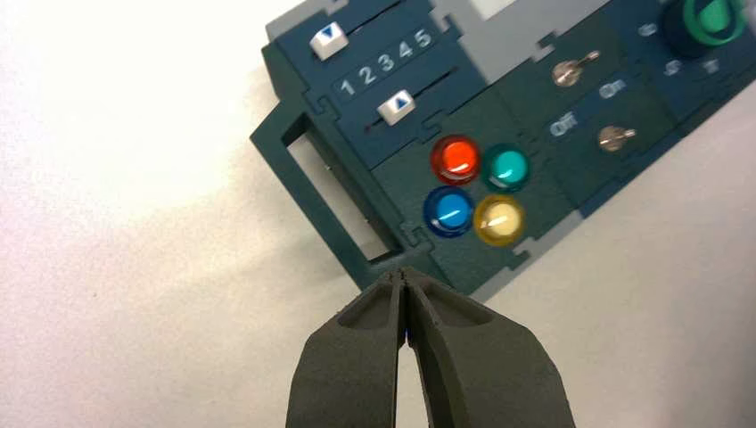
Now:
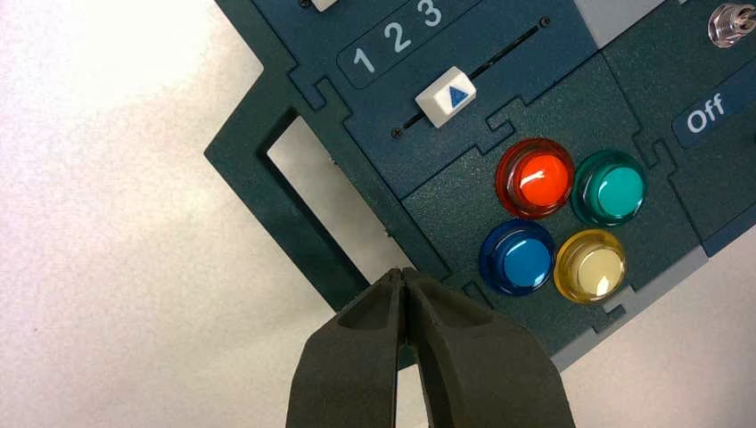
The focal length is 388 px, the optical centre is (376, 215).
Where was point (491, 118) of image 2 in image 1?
[426, 121]
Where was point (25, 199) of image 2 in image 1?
[105, 192]
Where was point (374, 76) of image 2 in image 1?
[353, 96]
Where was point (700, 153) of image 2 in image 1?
[563, 148]
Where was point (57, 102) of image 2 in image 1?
[139, 127]
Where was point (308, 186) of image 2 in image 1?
hidden
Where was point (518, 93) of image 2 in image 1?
[442, 107]
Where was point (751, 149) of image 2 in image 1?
[597, 147]
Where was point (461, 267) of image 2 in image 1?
[411, 217]
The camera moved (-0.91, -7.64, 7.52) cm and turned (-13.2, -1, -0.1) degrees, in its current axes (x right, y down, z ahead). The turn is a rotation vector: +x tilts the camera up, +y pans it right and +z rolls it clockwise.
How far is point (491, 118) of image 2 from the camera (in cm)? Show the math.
In image 1: (426, 121)
Lens distortion: small
Without the rotation = (426, 121) rotated by (13.2, 1, 0.1) degrees = (438, 19)
Shift in y = 19 - 118 = -99 px
Pixels from centre = 19 - 215 = -196 px
Depth = (focal length * move down - pixels from centre * move ahead) / shift = (388 * (-7.64) - (-196) * 7.52) / (-99) = (-2964.32 - (-1473.92)) / (-99) = -1490.4 / (-99) = 15.1 cm
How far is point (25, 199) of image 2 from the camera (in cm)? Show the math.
In image 1: (105, 192)
Lens distortion: small
Without the rotation = (105, 192) rotated by (13.2, 1, 0.1) degrees = (104, 100)
Shift in y = 100 - 199 = -99 px
Pixels from centre = 100 - 215 = -115 px
Depth = (focal length * move down - pixels from centre * move ahead) / shift = (388 * (-7.64) - (-115) * 7.52) / (-99) = (-2964.32 - (-864.8)) / (-99) = -2099.52 / (-99) = 21.2 cm
